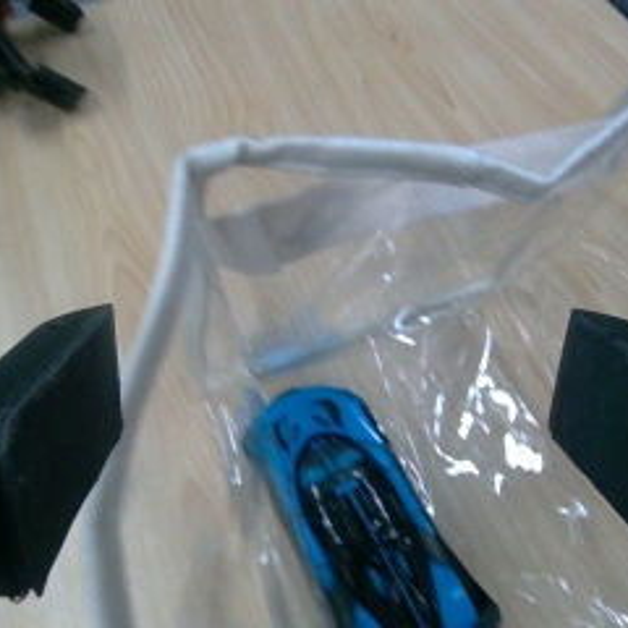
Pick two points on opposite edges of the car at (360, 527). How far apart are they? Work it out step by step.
True span: about 6.2 cm
Opposite edges: (307, 562), (414, 493)
Span in the image = sqrt((414 - 307)^2 + (562 - 493)^2) = 127 px
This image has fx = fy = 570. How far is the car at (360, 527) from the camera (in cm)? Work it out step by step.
Distance from the camera = focal length * true span / span in the image = 570 * 6.2 / 127 = 27.8 cm
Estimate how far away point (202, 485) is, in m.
0.306
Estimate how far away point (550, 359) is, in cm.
34.3
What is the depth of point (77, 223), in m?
0.388
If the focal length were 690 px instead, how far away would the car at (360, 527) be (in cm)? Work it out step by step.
Distance from the camera = focal length * true span / span in the image = 690 * 6.2 / 127 = 33.7 cm
